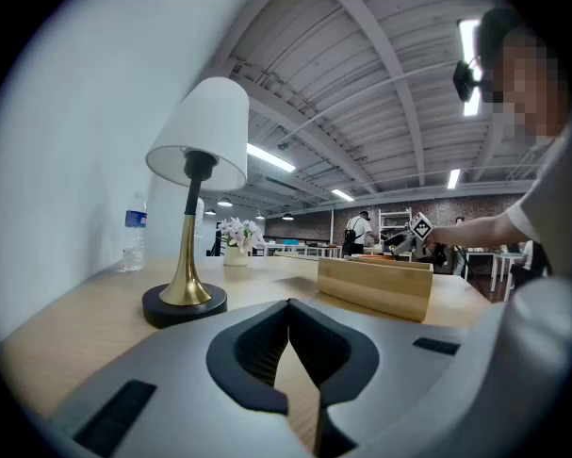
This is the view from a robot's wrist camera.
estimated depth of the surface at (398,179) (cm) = 331
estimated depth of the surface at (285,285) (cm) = 37
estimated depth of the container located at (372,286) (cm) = 23
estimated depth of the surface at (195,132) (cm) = 13
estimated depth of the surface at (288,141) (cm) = 267
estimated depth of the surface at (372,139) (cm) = 225
